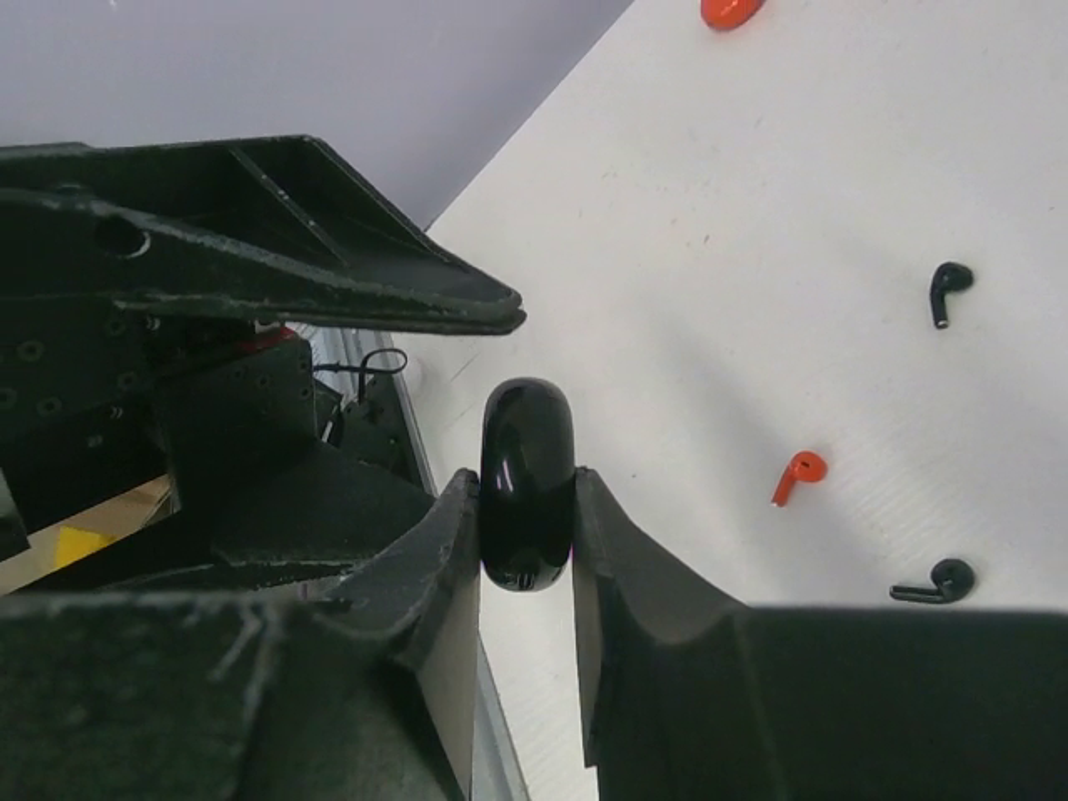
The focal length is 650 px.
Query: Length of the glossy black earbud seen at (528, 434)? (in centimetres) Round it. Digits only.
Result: 4
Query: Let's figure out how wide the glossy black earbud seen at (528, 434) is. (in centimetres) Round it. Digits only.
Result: 2
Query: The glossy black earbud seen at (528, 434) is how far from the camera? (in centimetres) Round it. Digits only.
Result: 13
